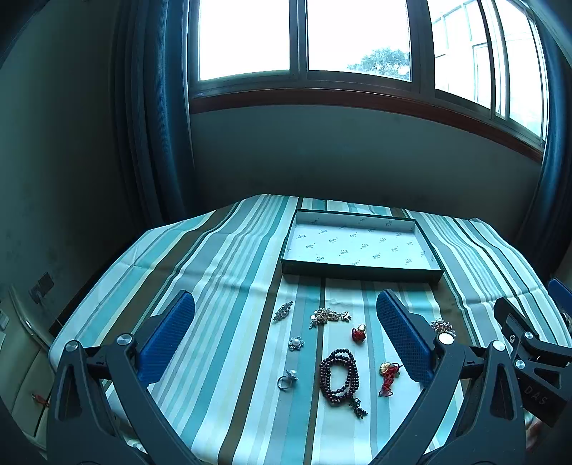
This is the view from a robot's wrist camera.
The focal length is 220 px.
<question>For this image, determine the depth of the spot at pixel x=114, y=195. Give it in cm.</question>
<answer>73.7 centimetres.</answer>
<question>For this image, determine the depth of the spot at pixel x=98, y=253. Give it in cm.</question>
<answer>68.2 centimetres.</answer>
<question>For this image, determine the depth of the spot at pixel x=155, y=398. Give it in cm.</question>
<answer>18.9 centimetres.</answer>
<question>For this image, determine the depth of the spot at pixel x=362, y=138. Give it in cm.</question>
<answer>79.7 centimetres.</answer>
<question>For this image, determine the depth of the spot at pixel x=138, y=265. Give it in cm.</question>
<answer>41.9 centimetres.</answer>
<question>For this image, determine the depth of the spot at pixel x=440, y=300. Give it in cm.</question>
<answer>32.5 centimetres.</answer>
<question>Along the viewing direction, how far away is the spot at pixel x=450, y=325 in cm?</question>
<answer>27.1 centimetres.</answer>
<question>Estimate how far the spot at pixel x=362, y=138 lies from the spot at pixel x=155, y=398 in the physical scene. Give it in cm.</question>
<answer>98.2 centimetres.</answer>
